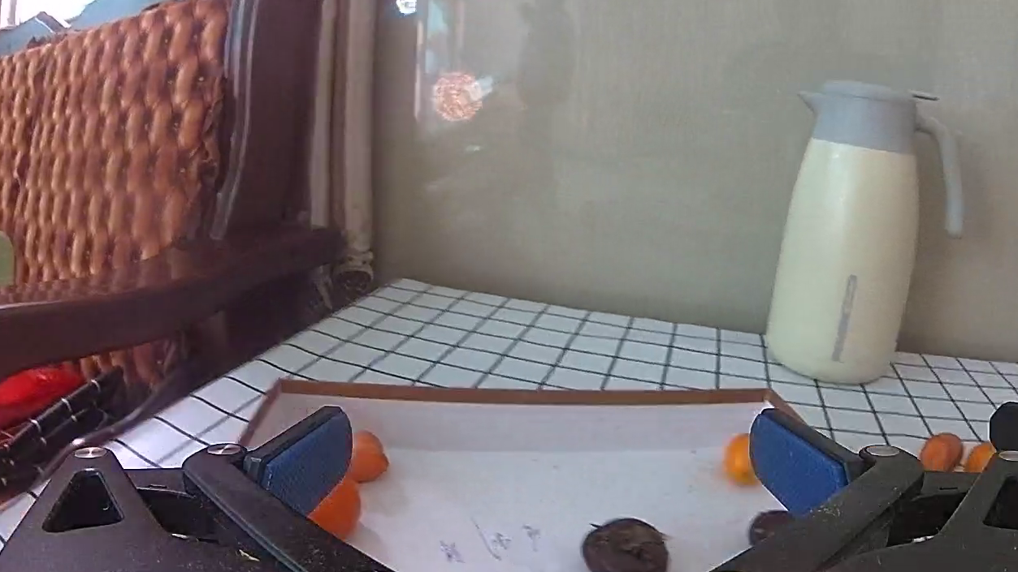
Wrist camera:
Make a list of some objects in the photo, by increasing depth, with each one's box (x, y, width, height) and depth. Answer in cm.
1. orange fruit: [309, 475, 53, 65]; 27.2 cm
2. orange fruit: [964, 442, 32, 31]; 32.6 cm
3. orange fruit: [348, 431, 41, 53]; 32.8 cm
4. orange fruit: [723, 433, 34, 52]; 34.8 cm
5. brown egg: [919, 433, 44, 38]; 35.3 cm
6. white thermos jug: [767, 81, 196, 302]; 48.2 cm

